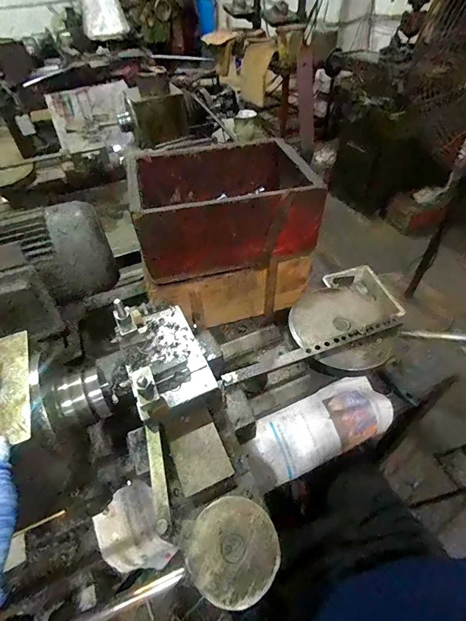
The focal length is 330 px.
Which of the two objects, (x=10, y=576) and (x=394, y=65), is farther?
(x=394, y=65)

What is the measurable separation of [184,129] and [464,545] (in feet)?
5.584

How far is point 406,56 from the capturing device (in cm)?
192.4

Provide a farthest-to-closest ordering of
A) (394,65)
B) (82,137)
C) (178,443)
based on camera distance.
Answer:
(394,65), (82,137), (178,443)

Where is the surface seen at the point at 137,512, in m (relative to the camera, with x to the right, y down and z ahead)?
(-0.153, 0.324, 0.533)

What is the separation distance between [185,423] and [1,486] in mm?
236

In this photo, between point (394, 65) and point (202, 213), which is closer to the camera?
point (202, 213)

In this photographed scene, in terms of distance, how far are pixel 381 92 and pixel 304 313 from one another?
221.7 centimetres

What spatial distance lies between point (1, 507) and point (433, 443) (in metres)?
1.429

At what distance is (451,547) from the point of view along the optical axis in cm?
109.0

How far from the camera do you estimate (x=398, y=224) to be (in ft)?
7.933

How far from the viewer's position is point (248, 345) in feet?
2.042

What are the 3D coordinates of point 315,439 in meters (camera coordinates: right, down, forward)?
(0.148, 0.231, 0.595)

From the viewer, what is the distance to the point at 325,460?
59.1cm

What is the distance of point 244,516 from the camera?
38.8 cm

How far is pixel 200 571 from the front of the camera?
0.357 m

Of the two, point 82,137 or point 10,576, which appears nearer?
point 10,576

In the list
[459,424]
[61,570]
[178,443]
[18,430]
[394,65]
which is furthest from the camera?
[394,65]

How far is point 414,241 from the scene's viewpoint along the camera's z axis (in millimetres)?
2420

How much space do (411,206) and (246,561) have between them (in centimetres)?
249.5

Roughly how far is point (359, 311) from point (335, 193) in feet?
7.346

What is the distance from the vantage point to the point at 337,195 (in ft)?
8.520

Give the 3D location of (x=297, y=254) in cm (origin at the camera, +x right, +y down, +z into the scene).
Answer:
(13.7, -11.8, 70.4)
